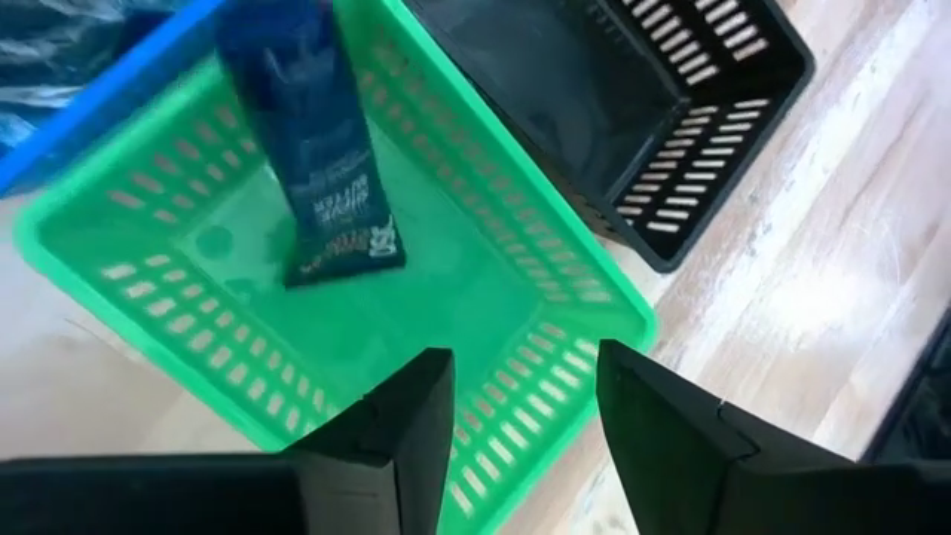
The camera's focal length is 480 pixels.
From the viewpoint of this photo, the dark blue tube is fourteen centimetres away.
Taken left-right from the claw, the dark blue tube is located six centimetres to the left.
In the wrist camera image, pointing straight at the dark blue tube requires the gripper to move up.
